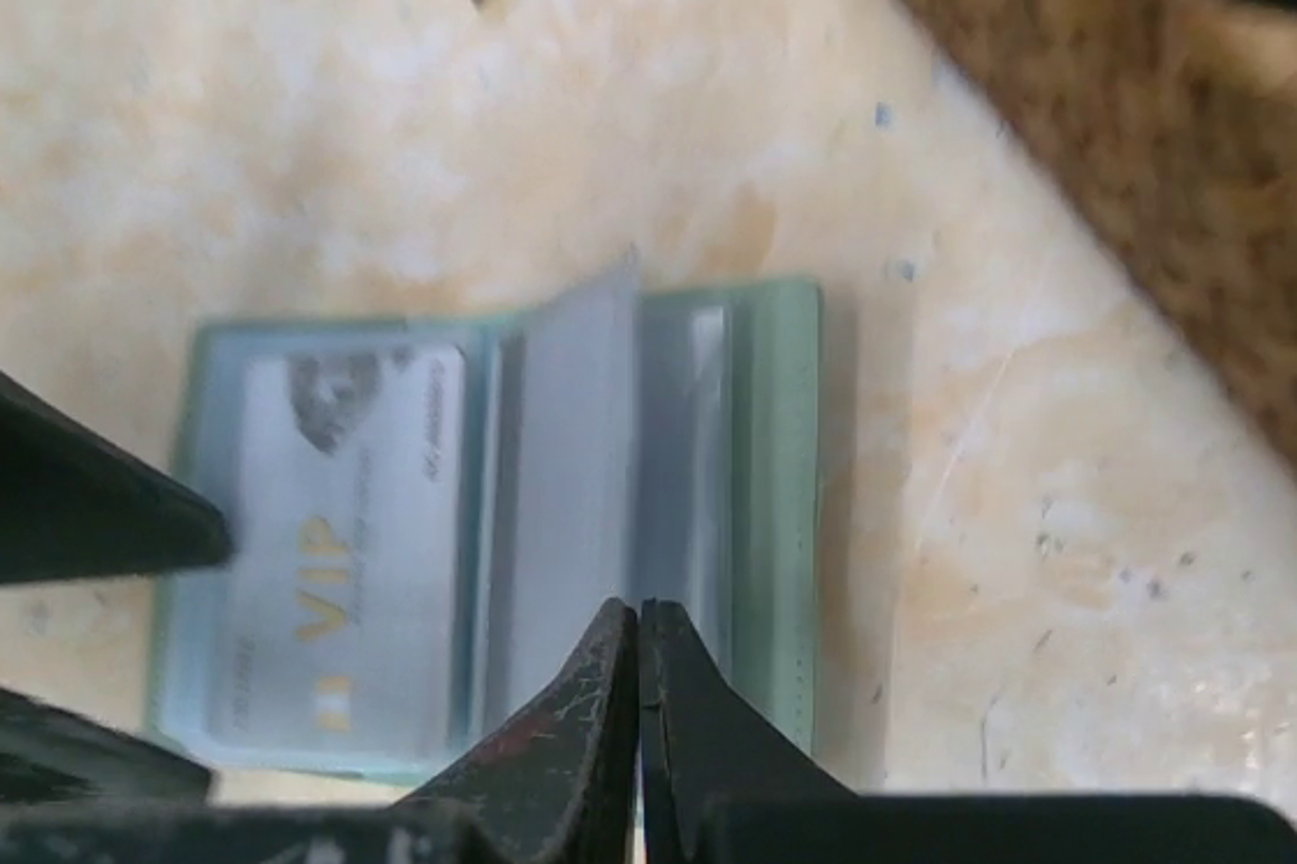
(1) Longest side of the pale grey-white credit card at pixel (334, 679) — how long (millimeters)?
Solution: around 86 mm
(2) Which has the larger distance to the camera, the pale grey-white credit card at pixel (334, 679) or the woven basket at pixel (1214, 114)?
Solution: the pale grey-white credit card
